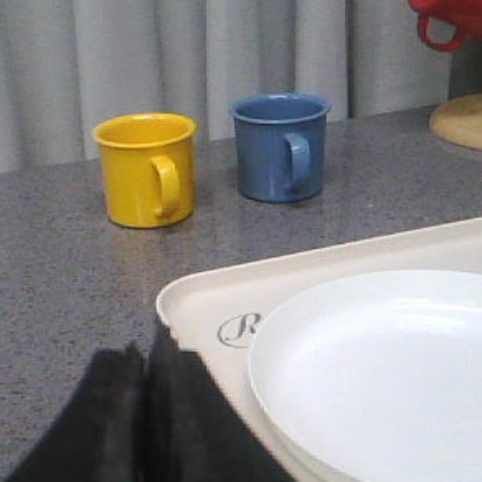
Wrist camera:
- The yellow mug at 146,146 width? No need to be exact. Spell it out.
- seven centimetres
